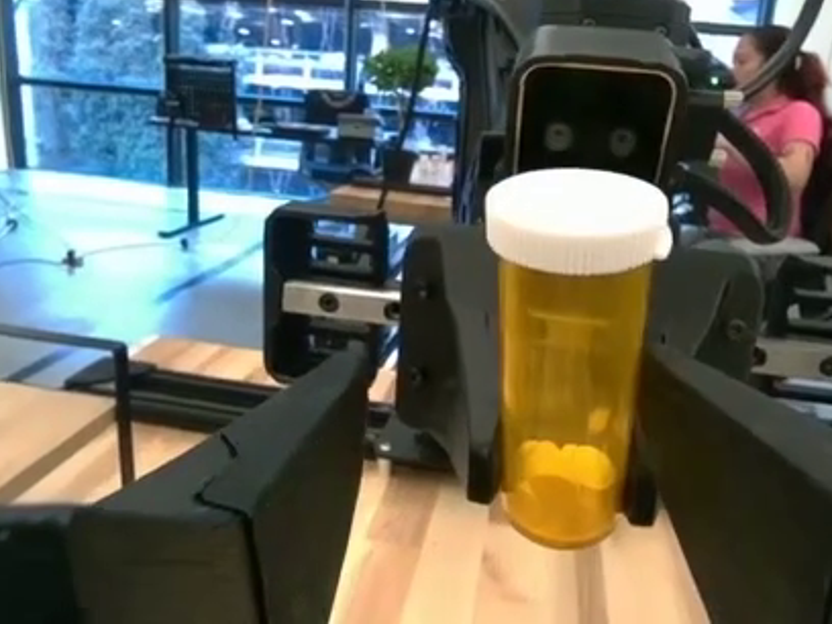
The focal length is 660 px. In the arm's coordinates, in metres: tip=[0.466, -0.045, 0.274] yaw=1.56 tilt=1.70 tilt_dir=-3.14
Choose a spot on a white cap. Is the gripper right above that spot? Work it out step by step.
White cap: at (576, 219)
Spot straight below the gripper: (500, 378)
Gap right in the image ≈ 0.007 m
Gap up in the image ≈ -0.009 m (as if seen from straight overhead; perspective puts the point's pixel above the landing spot)
Image right, in the arm's axes = (cos(yaw), sin(yaw)) = (cos(1.56), sin(1.56)) = (0.011, 1.000)
Image up, in the arm's axes = (-sin(yaw), cos(yaw)) = (-1.000, 0.011)
Move = gap right × image right + gap up × image up = 0.007 × (0.011, 1.000) + (-0.009) × (-1.000, 0.011) = (0.009, 0.007) m
Goal = tip + move = (0.466, -0.045) + (0.009, 0.007) = (0.475, -0.038) m
Length of the move = √(0.009² + 0.007²) = 0.011 m
Lined up (within 0.02 m)? 0.011 < 0.02, so yes
